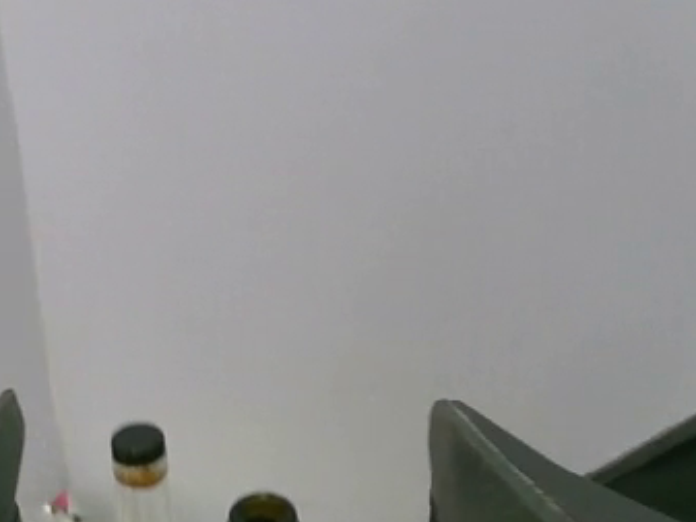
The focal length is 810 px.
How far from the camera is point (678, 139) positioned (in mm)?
439

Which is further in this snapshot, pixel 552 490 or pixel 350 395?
pixel 350 395

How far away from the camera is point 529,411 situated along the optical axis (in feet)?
1.751

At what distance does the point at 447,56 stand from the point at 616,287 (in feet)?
0.538

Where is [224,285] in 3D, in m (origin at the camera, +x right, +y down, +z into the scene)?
(-0.094, 0.019, 0.604)

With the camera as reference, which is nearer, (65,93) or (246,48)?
(246,48)

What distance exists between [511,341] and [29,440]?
457 mm

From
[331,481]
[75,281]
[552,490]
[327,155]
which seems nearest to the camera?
[552,490]

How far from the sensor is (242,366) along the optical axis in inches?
24.54

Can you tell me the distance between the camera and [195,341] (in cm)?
63.5

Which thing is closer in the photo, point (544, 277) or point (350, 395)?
point (544, 277)

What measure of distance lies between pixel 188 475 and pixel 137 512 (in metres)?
0.278

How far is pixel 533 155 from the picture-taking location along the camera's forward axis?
0.475 meters

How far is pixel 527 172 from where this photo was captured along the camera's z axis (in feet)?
1.576

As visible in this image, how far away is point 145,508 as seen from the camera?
0.420m

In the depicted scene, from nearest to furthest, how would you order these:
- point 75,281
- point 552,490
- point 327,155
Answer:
point 552,490 < point 327,155 < point 75,281

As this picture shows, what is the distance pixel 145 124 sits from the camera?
0.582 meters

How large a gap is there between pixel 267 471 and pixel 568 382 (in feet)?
0.856

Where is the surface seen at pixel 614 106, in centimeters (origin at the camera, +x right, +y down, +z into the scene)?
(13.8, -8.0, 44.6)

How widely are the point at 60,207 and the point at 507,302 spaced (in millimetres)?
364

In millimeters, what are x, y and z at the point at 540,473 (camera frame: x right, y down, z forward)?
(25, 28, 107)

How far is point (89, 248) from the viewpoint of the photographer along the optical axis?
64.7 centimetres

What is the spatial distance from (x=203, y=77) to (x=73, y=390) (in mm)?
334
